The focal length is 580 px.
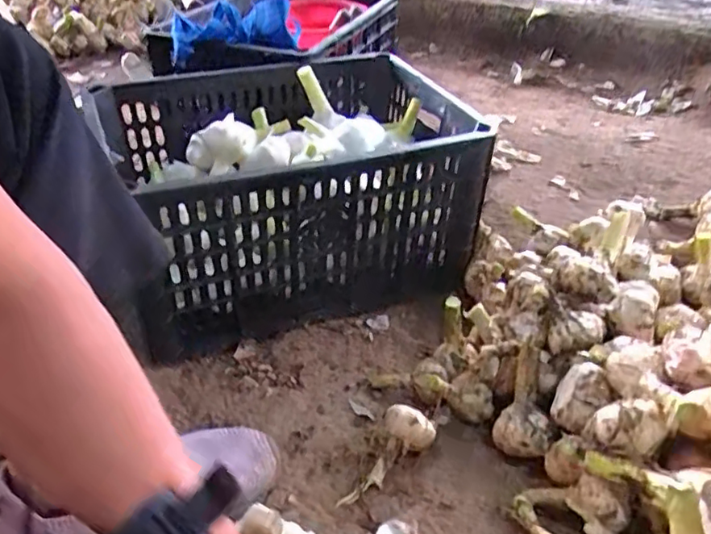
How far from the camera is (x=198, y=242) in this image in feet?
1.959

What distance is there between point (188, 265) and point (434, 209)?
295 mm

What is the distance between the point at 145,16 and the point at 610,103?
1263 mm

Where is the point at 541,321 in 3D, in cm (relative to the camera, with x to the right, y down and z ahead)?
(19.2, 5.6, 59.7)

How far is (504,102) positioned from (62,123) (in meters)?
0.916

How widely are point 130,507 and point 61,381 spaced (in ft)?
0.221

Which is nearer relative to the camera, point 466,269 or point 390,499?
point 390,499

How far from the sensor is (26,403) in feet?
0.883

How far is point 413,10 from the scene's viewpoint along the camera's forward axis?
1408mm

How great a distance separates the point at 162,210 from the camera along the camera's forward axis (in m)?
0.559

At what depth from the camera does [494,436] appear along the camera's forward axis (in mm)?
555

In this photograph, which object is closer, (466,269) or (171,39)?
(466,269)

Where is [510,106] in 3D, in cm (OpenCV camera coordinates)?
(30.0, -30.9, 111.9)

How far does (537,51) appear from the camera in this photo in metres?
1.145

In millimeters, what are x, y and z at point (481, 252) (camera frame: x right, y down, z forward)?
(173, -20, 792)

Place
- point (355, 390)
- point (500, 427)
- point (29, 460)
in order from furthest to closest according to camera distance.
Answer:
point (355, 390), point (500, 427), point (29, 460)

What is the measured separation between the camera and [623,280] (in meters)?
0.648

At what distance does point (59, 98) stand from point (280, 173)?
22.5cm

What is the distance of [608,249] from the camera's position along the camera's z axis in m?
0.616

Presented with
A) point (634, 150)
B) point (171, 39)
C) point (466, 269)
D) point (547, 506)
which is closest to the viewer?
point (547, 506)

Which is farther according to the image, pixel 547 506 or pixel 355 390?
pixel 355 390

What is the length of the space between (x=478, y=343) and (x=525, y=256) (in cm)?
16.6

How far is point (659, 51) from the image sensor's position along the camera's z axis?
1036 mm
